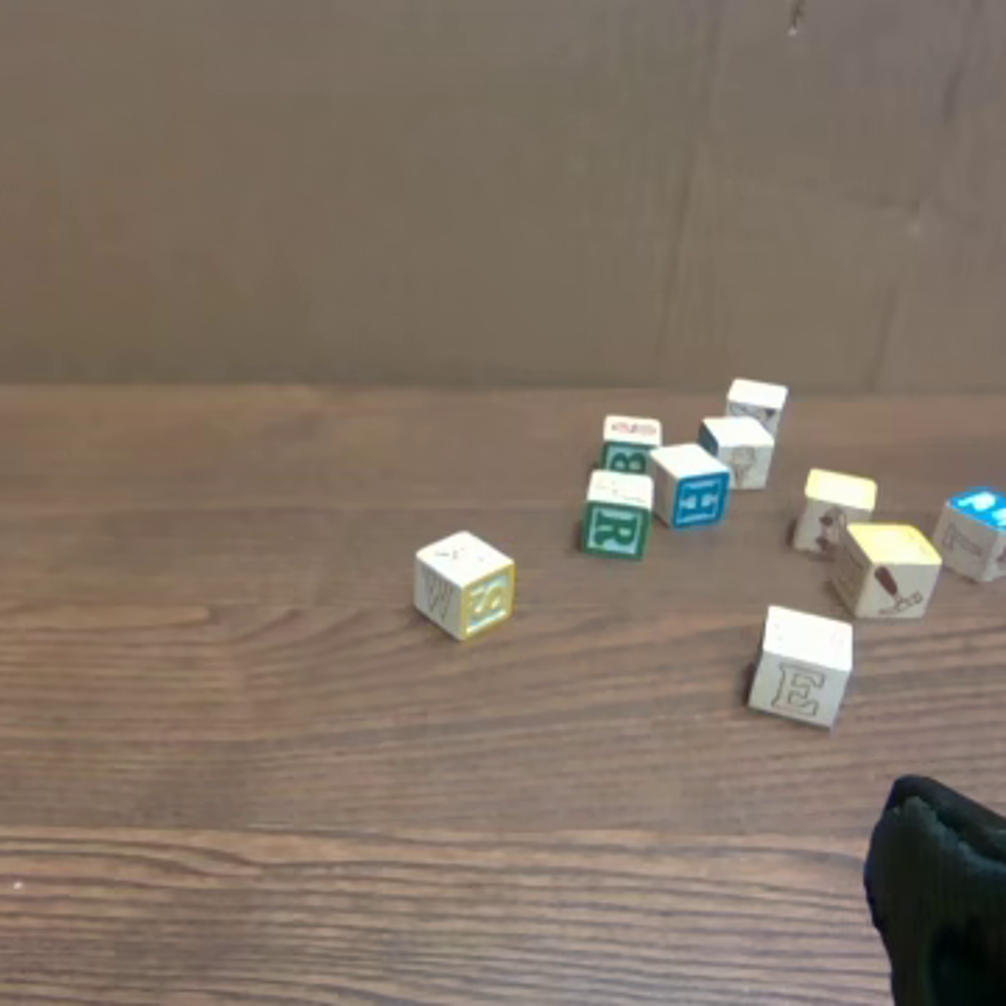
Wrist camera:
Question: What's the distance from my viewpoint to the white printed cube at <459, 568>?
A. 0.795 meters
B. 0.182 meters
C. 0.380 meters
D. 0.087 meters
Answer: C

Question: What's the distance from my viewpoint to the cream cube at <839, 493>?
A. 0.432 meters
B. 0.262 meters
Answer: A

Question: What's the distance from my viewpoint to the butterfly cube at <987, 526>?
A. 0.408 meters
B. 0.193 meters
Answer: A

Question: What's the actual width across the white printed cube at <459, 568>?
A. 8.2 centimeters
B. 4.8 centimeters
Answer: B

